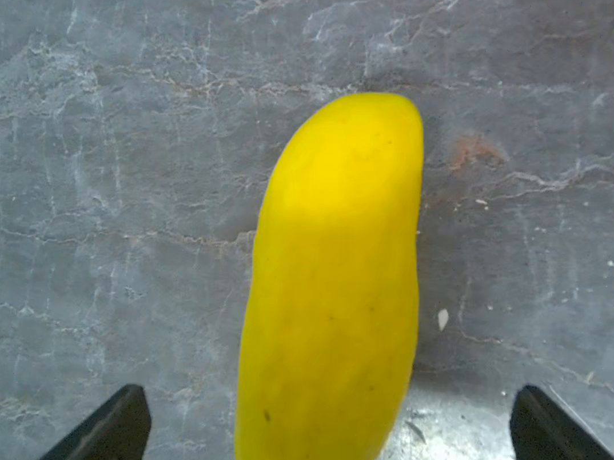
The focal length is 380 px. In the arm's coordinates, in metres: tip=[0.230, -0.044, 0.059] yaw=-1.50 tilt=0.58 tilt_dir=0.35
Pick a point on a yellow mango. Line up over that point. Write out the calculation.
Yellow mango: pixel (333, 301)
Spot straight below the gripper: (327, 397)
Offset right in the picture ≈ 0.002 m
Offset up in the picture ≈ 0.024 m
Picture right, in the arm's axes = (cos(yaw), sin(yaw)) = (cos(-1.50), sin(-1.50)) = (0.071, -0.997)
Picture up, in the arm's axes = (-sin(yaw), cos(yaw)) = (0.997, 0.071)
Move = offset right × picture right + offset up × picture up = 0.002 × (0.071, -0.997) + 0.024 × (0.997, 0.071) = (0.024, 0.000) m
Target = tip + move = (0.230, -0.044) + (0.024, 0.000) = (0.254, -0.044) m
Distance to move = √(0.024² + 0.000²) = 0.024 m
Lined up before moving (within 0.02 m)? 0.024 ≥ 0.02, so no
